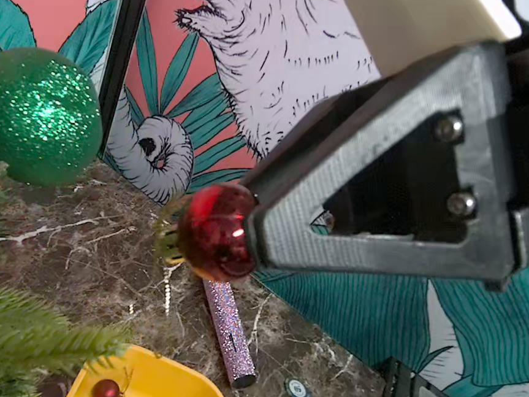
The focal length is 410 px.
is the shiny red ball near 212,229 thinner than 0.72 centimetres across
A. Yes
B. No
B. No
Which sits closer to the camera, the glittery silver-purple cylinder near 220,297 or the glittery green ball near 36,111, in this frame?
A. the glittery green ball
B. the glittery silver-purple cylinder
A. the glittery green ball
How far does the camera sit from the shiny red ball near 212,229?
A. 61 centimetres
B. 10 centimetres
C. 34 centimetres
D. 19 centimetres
B. 10 centimetres
